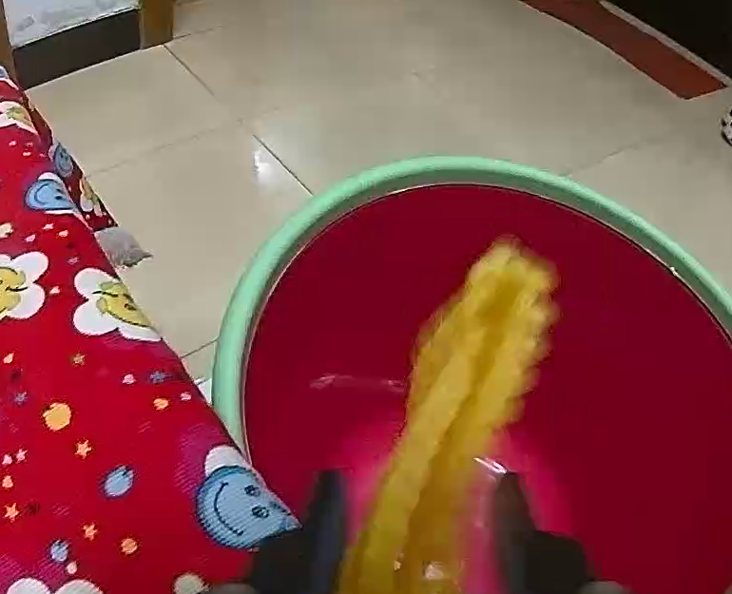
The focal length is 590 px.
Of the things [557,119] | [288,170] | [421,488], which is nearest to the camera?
[421,488]

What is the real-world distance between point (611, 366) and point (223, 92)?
1.220 metres

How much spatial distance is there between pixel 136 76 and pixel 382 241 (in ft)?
4.329

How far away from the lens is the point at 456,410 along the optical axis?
0.105 metres

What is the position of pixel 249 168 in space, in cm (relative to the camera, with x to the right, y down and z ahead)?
(-23.6, -25.8, 114.0)

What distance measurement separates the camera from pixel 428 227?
29.0 cm

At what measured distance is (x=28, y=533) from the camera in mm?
132

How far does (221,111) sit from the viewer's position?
1258mm

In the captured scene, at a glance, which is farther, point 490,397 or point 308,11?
point 308,11

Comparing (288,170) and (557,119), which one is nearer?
(288,170)

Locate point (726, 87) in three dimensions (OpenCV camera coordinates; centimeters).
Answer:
(137.3, -84.9, 185.8)

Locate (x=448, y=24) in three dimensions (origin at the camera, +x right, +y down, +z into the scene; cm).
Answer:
(24.5, -88.4, 172.9)

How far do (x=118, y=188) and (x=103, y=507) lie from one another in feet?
3.460

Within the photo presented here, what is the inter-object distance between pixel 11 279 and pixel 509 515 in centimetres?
18.6

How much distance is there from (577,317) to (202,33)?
152.2 cm

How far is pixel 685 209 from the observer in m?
1.242

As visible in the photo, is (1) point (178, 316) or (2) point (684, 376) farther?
(1) point (178, 316)

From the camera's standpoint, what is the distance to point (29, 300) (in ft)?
0.596

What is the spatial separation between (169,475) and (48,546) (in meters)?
0.041

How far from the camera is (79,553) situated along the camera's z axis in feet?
0.432

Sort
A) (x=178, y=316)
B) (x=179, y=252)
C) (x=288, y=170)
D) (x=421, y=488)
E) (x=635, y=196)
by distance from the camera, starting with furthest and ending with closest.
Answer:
1. (x=635, y=196)
2. (x=288, y=170)
3. (x=179, y=252)
4. (x=178, y=316)
5. (x=421, y=488)

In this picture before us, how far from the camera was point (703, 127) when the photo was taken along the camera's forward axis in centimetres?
156.2

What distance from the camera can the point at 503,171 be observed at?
0.277 meters
